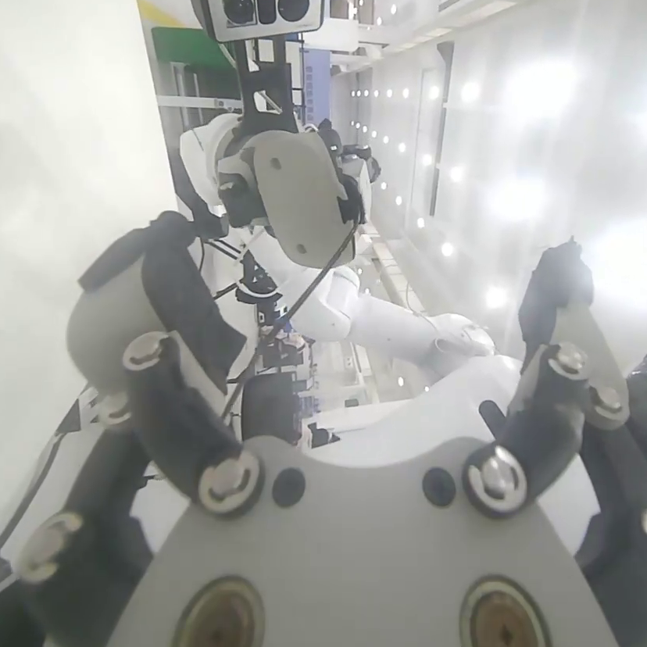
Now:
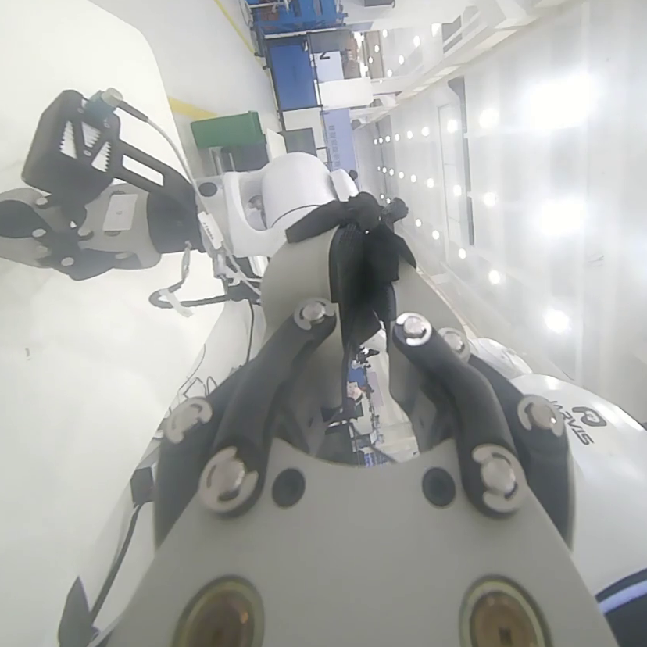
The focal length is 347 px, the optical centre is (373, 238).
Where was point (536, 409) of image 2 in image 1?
moved
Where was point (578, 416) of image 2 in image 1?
hidden
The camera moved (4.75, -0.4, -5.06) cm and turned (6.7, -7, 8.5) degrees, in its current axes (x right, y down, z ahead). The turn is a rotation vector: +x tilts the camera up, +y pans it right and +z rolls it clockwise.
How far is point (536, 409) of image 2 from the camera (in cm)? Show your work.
Same point in image 1: it moved, so can't triangulate
Depth by eye ≈ 7.6 cm
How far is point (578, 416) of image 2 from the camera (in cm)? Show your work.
Same point in image 1: hidden, so can't triangulate
Depth by eye ≈ 41.5 cm
